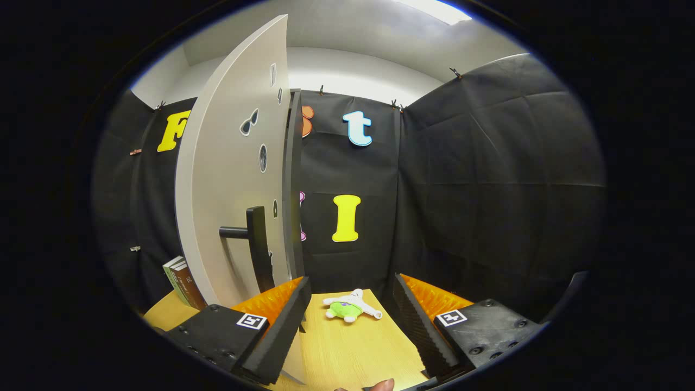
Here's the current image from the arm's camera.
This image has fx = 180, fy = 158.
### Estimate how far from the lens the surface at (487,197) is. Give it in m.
Estimated at 0.494 m.

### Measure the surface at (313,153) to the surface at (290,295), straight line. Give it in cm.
roughly 89.5 cm

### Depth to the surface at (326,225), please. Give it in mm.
Around 962 mm.

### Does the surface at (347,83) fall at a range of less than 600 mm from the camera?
no

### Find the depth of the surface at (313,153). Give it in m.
Roughly 0.908 m.

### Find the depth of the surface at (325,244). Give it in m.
It's 0.962 m away.

